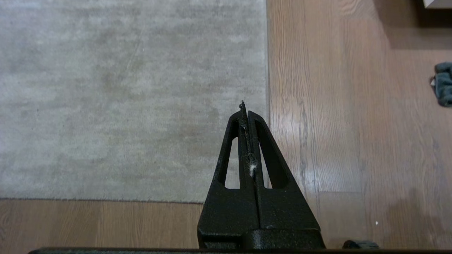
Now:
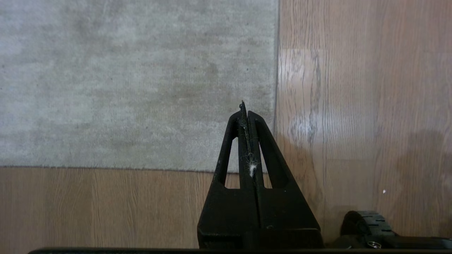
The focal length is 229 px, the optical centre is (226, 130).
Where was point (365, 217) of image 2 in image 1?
[359, 244]
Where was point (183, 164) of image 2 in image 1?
[186, 196]
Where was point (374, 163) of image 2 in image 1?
[363, 195]
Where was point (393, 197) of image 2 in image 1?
[386, 228]
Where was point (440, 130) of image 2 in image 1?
[417, 164]
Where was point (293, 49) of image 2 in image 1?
[282, 97]
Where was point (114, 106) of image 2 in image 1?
[127, 143]
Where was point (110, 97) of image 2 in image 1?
[125, 136]
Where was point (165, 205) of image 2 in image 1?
[167, 237]
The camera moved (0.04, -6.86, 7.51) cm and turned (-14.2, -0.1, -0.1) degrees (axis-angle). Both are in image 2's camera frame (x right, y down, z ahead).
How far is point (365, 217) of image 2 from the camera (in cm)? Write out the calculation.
Same point in image 1: (359, 244)
Lens distortion: small
With the camera's turn undone = (359, 244) rotated by (14.2, 0.1, 0.1) degrees = (348, 180)
Disparity in y = 180 − 217 = -37 px
Pixels from centre = 180 − 130 = 50 px
Depth = (focal length × move down − pixels from centre × move ahead) ÷ disparity = (229 × (-6.86) − 50 × 7.51) ÷ (-37) = (-1570.94 − 375.5) ÷ (-37) = -1946.44 ÷ (-37) = 52.6 cm
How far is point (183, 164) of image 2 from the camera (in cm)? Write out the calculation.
Same point in image 1: (186, 196)
Lens distortion: small
With the camera's turn undone = (186, 196) rotated by (14.2, 0.1, 0.1) degrees = (188, 137)
Disparity in y = 137 − 164 = -27 px
Pixels from centre = 137 − 130 = 7 px
Depth = (focal length × move down − pixels from centre × move ahead) ÷ disparity = (229 × (-6.86) − 7 × 7.51) ÷ (-27) = (-1570.94 − 52.57) ÷ (-27) = -1623.51 ÷ (-27) = 60.1 cm
